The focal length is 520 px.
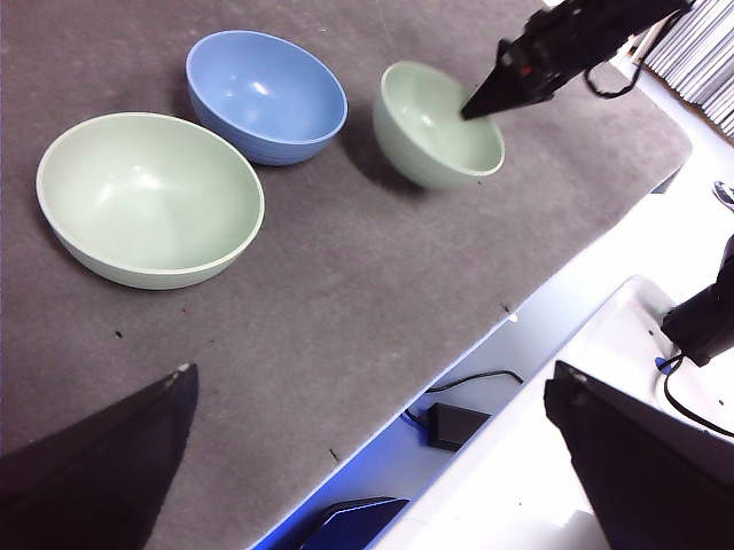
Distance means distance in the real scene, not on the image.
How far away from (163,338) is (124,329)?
2.4 centimetres

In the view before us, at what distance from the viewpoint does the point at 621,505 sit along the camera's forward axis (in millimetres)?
99

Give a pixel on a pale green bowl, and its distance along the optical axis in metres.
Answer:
(436, 125), 0.561 metres

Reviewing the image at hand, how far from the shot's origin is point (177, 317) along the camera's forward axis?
35.8 centimetres

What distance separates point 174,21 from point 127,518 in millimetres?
557

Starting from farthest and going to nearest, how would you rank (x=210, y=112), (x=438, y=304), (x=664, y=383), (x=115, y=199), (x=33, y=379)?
(x=664, y=383) → (x=438, y=304) → (x=210, y=112) → (x=115, y=199) → (x=33, y=379)

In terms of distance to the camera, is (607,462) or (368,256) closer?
(607,462)

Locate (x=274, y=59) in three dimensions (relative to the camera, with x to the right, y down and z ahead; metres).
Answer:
(-0.095, -0.206, 0.495)

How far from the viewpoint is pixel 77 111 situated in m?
0.423

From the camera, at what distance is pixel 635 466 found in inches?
3.71

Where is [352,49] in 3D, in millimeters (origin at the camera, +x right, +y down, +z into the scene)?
(-28, -274, 633)

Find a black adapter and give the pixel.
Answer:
[458, 421]

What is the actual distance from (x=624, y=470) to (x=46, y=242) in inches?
14.77

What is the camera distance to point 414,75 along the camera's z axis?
540 millimetres

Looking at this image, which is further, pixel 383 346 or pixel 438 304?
pixel 438 304

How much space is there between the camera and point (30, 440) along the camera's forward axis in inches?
11.24

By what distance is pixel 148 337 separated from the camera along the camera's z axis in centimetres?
34.2

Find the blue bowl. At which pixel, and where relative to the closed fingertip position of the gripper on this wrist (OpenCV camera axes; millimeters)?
(266, 84), offset (-104, -211, 369)

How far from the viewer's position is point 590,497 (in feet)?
0.361

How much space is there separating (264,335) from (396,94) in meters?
0.299
